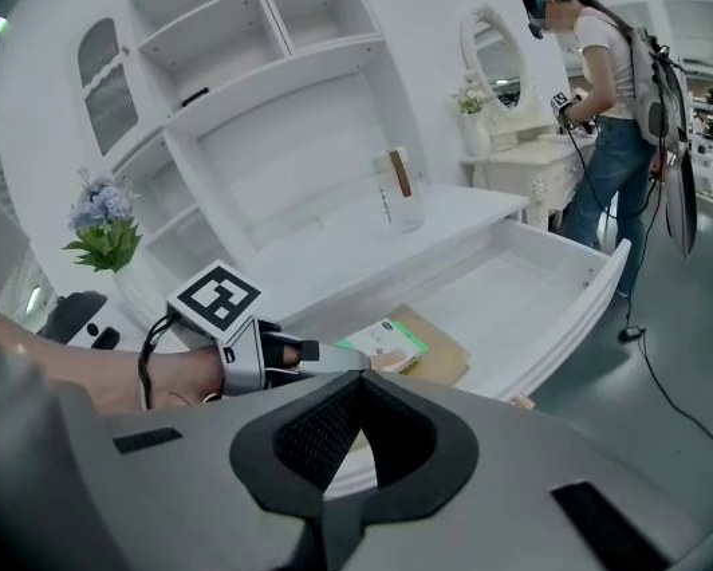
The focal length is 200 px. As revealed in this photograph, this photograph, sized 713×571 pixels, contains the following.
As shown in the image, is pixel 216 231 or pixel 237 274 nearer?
pixel 237 274

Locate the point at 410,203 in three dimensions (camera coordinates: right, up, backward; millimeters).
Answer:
(99, 150, -343)

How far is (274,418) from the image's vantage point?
0.07 m

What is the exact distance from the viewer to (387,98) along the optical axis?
1.805 ft

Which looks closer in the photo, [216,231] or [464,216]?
[464,216]

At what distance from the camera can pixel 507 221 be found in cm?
37.9

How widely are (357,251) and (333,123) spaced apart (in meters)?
0.61

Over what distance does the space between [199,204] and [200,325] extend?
55.6 cm

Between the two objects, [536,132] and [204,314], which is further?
[536,132]

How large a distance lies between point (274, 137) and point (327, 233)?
1.509 feet

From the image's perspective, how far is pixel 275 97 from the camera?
1.765 ft

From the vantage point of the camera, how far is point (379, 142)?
723 millimetres

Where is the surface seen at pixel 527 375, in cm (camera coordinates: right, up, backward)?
(17.2, -9.6, -16.1)

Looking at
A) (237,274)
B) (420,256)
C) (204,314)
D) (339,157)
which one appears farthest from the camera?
(339,157)

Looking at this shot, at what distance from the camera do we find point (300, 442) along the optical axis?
0.07 m

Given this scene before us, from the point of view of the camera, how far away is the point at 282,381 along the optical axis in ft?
0.51

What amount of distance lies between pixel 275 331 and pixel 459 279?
1.271ft

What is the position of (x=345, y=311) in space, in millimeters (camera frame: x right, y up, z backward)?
(-24, -54, -417)

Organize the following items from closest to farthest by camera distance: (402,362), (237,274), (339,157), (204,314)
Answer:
(204,314)
(237,274)
(402,362)
(339,157)

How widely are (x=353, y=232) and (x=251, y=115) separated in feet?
2.02

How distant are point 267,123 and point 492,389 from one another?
0.93 metres

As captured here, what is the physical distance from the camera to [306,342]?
172 millimetres

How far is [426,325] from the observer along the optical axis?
30.0 centimetres
